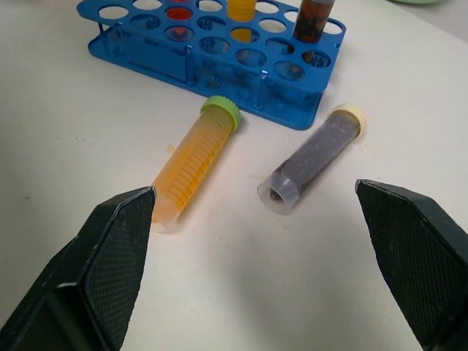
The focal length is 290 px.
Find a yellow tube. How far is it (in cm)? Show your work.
Location: (183, 175)
Opposite edges: (174, 153), (206, 173)
Size in pixels = sqrt((206 - 174)**2 + (173 - 153)**2) = 38 px
Real size ~ 2.9 cm
Depth = focal length * real size / size in pixels = 290 * 2.9 / 38 = 22.1 cm
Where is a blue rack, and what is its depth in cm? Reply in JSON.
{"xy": [275, 76], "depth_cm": 24.8}
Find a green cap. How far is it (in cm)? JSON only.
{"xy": [220, 102], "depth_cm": 24.1}
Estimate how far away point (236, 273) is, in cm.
19.2
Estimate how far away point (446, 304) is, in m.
0.060
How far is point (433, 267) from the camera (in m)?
0.064
